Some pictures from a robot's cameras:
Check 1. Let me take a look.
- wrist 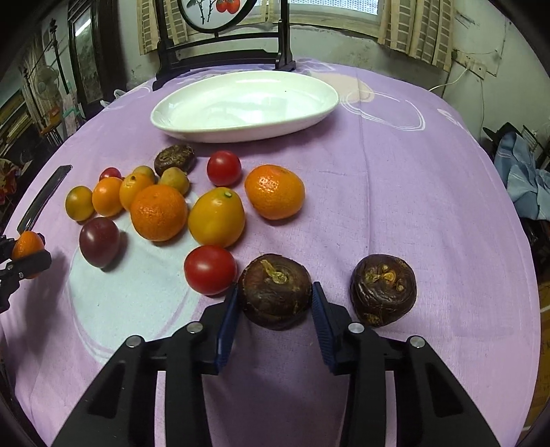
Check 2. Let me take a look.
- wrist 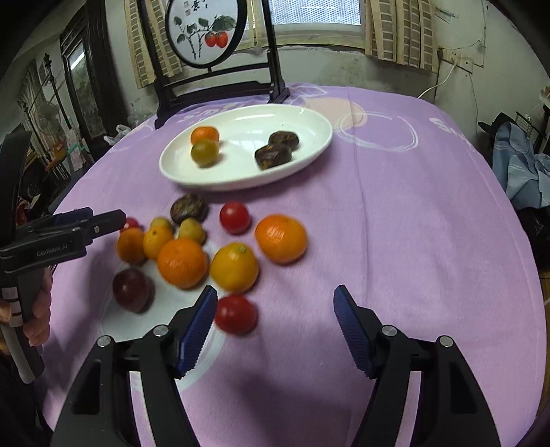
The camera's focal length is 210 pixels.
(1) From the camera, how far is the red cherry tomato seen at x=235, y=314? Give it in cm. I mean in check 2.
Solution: Around 13.2 cm.
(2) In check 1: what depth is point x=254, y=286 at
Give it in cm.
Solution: Around 10.6 cm.
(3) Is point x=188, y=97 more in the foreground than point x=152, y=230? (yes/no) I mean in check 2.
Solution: No.
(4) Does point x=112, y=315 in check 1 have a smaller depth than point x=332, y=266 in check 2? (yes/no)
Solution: Yes.
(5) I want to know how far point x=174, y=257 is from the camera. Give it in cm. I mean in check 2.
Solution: Around 15.6 cm.
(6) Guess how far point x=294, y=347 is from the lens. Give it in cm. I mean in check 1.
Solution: Around 10.6 cm.
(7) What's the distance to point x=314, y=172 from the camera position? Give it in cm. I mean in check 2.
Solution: Around 24.8 cm.
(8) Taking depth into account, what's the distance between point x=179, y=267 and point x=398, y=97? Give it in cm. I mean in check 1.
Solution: Around 44.6 cm.
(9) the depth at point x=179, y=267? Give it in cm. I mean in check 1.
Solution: Around 13.4 cm.
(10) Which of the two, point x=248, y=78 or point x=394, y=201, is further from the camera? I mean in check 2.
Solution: Point x=248, y=78.
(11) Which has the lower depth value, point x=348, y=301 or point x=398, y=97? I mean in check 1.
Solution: Point x=348, y=301.
